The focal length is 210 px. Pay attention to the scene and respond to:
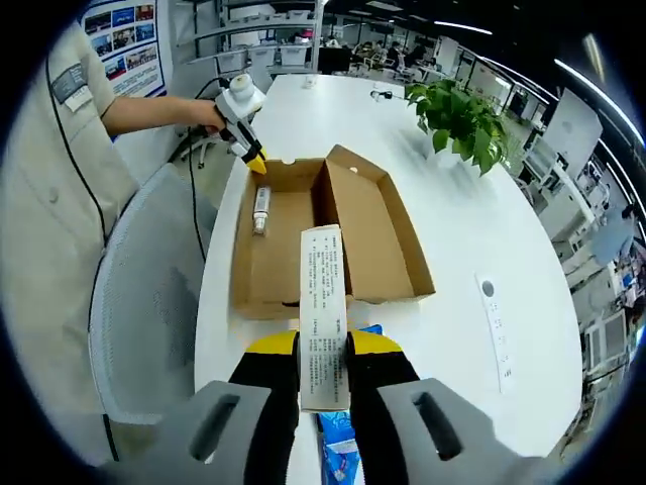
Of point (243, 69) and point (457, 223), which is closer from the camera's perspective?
point (457, 223)

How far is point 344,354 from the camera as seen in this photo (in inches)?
3.93

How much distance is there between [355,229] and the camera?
0.338 m

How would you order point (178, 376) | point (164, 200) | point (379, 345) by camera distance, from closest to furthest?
1. point (379, 345)
2. point (178, 376)
3. point (164, 200)

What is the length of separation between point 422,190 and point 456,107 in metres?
0.265

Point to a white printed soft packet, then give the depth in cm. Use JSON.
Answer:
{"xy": [323, 303], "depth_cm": 11.9}

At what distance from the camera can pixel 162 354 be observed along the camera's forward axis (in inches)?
9.00

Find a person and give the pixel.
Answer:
[49,202]

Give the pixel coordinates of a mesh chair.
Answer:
(142, 303)

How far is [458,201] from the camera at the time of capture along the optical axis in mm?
528

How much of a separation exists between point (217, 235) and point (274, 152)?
313 mm

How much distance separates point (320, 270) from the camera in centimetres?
13.0

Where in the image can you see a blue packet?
[339,445]

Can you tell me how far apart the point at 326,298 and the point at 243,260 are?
0.761 feet

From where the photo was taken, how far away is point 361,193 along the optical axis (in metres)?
0.421

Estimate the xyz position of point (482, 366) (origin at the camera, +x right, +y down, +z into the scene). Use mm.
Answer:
(313, 252, 273)

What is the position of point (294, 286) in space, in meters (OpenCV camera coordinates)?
(-0.050, 0.081, 0.350)

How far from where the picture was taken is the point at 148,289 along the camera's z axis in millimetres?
261

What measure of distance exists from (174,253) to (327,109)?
0.807m

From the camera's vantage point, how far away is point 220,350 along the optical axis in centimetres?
27.6

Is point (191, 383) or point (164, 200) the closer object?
point (191, 383)
